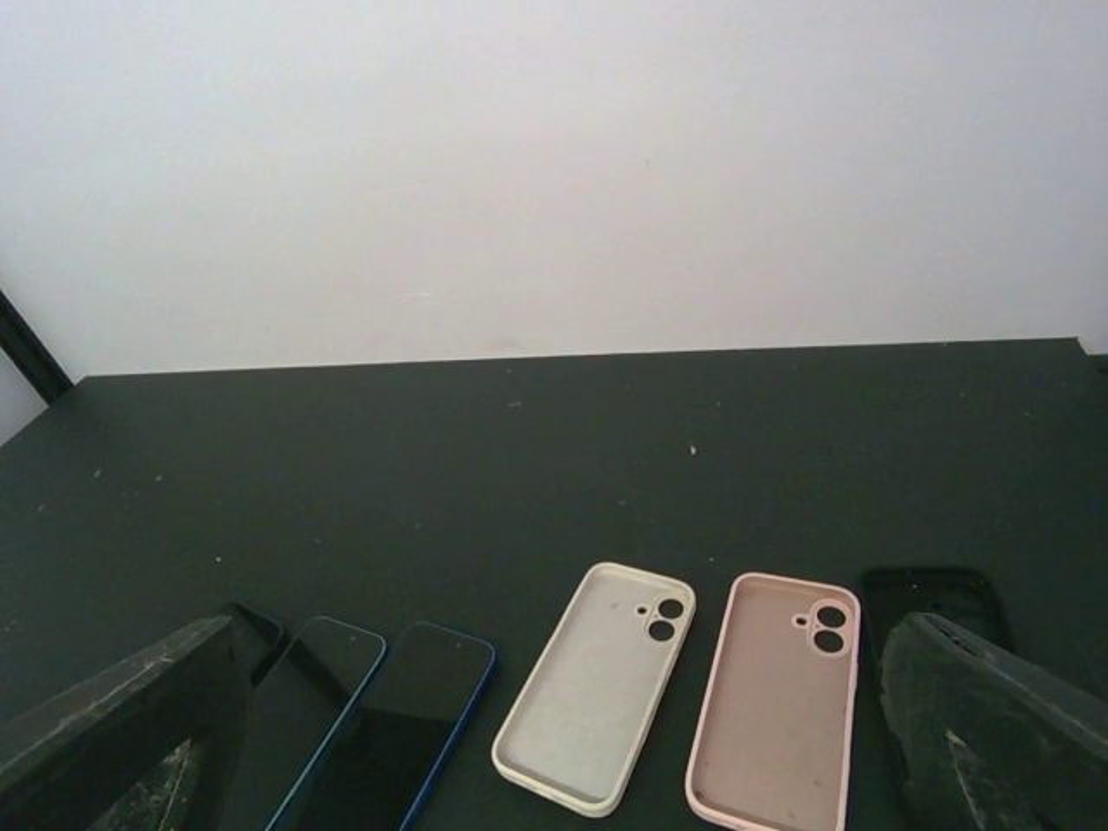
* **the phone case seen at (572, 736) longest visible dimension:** 14.9cm
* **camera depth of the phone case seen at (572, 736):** 37.9cm
